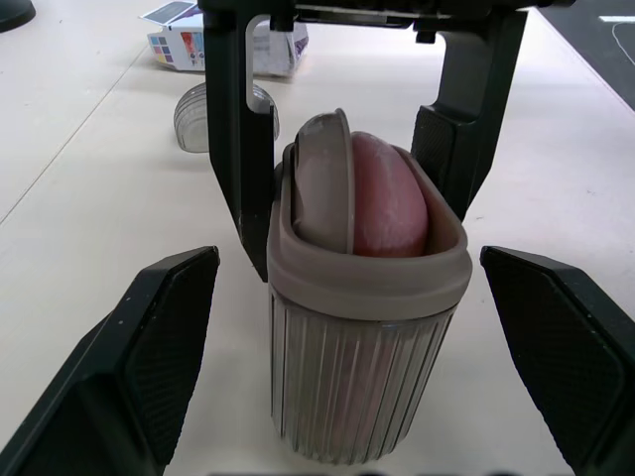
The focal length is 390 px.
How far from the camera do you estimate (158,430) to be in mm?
66

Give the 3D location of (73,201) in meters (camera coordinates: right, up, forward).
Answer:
(-0.133, 0.019, 0.212)

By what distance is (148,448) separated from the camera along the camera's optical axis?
0.209 feet

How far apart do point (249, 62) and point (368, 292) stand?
5.7 centimetres

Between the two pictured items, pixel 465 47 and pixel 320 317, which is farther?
pixel 465 47

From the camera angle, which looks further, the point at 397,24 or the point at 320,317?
the point at 397,24

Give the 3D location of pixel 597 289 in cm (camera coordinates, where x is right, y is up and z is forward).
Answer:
(5.1, -1.0, 7.0)

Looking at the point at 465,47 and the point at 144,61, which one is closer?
the point at 465,47

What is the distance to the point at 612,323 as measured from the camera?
6.3 centimetres

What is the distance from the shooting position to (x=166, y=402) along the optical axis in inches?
2.68

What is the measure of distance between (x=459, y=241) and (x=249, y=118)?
0.177ft

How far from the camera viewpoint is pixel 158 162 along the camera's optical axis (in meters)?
0.23

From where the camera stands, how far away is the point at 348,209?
79mm

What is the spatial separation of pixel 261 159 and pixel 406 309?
0.159 ft

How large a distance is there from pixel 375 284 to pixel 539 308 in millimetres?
34

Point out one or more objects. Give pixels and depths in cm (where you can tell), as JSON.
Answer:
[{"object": "clear ribbed lid", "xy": [192, 121]}, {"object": "grey oval insert", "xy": [323, 178], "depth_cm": 8.3}, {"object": "pink soap bar", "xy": [386, 204], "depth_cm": 8.1}, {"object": "ribbed translucent soap case", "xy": [363, 327], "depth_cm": 7.7}]

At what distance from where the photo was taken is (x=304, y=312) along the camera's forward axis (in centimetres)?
7.9

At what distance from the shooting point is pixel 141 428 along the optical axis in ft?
0.20
